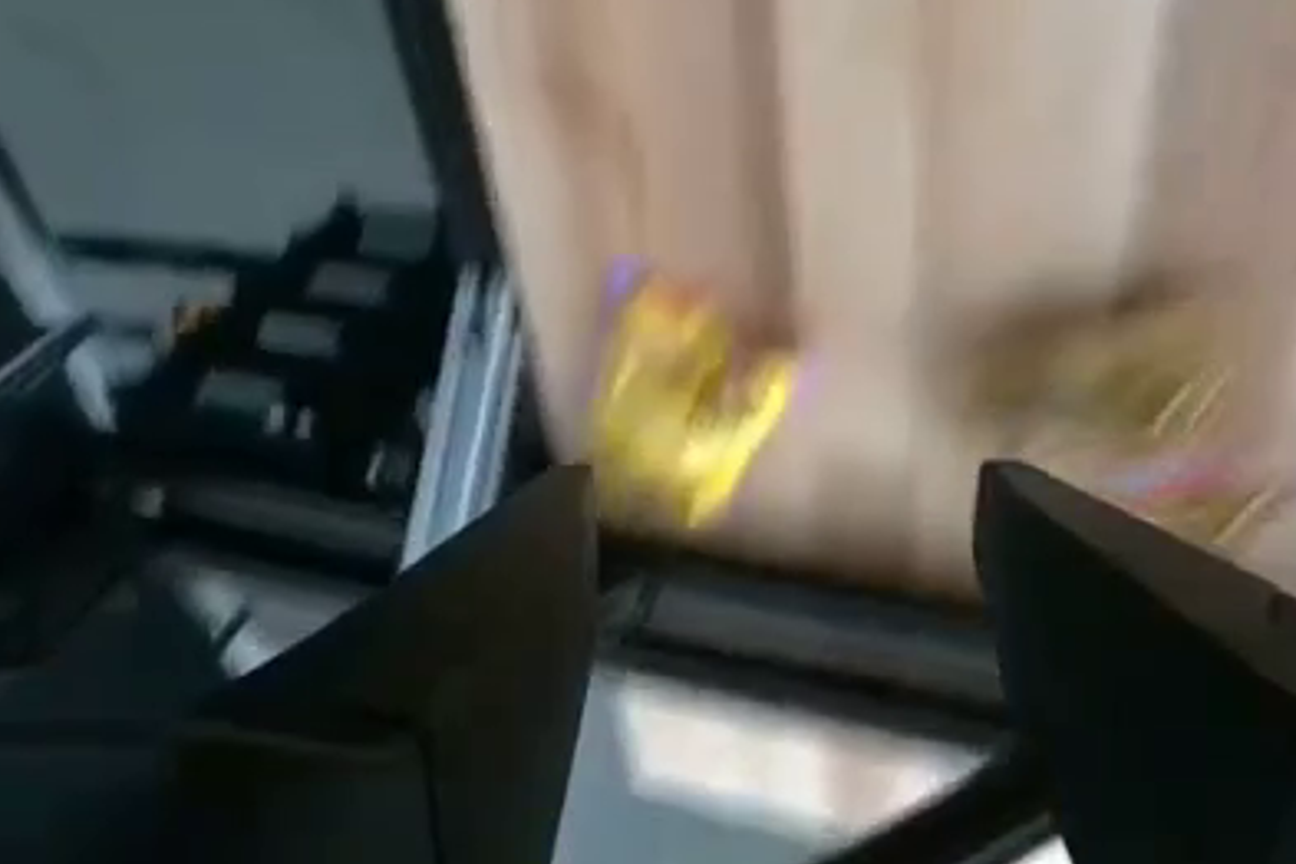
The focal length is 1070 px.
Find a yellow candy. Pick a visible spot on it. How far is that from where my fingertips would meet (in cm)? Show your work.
Where the fingertips would meet: at (803, 503), depth ≈ 10.9 cm
Yellow candy: at (687, 397), depth ≈ 33.9 cm
Ahead = object depth - fingertip depth = 33.9 - 10.9 = 23.0 cm
Right of the fingertips ≈ -1.4 cm
Down from the fingertips ≈ 0.5 cm
Distance = sqrt(ahead^2 + right^2 + down^2) = sqrt(23.0^2 + (-1.4)^2 + 0.5^2) = 23.0 cm
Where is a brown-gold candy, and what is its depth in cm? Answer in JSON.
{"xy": [1112, 387], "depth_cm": 29.2}
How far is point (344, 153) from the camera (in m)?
0.337
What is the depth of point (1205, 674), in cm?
6.6
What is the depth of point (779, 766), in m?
0.450
